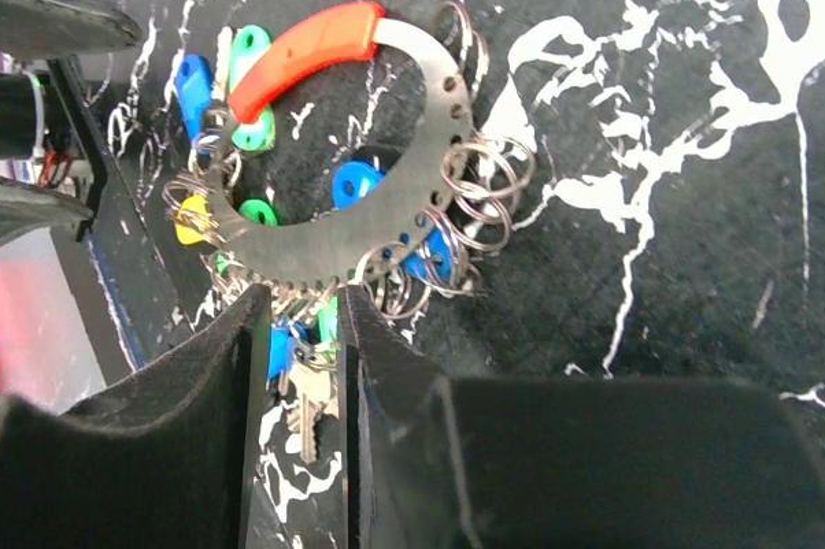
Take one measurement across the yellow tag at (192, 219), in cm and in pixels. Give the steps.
Physical size: about 2.3 cm
Endpoints: (192, 196), (192, 244)
Size in the image = 244 - 196 = 48 px
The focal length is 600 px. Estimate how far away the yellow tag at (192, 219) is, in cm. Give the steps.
Distance = focal length * physical size / size in the image = 600 * 2.3 / 48 = 28.8 cm
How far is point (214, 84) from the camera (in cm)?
25.7
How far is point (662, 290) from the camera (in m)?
0.13
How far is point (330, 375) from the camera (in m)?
0.21
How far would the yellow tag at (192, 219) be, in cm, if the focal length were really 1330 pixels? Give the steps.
Distance = focal length * physical size / size in the image = 1330 * 2.3 / 48 = 63.7 cm
